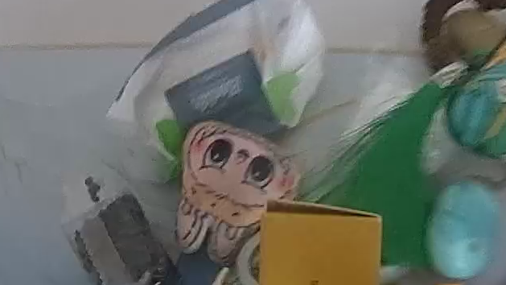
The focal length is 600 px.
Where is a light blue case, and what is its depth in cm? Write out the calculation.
Location: (465, 231)
Endpoints: (453, 279), (470, 181)
Span in pixels = √((470 − 453)² + (279 − 181)²) = 99 px
Actual span ≈ 3.9 cm
Depth = focal length × actual span / span in pixels = 600 × 3.9 / 99 = 23.6 cm
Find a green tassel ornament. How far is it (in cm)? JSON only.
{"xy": [493, 98], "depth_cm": 22.3}
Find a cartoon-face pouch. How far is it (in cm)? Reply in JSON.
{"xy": [236, 179], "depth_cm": 24.3}
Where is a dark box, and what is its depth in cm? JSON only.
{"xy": [125, 248], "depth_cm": 22.9}
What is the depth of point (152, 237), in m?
0.235
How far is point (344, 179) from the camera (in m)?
0.246
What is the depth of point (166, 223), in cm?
27.3
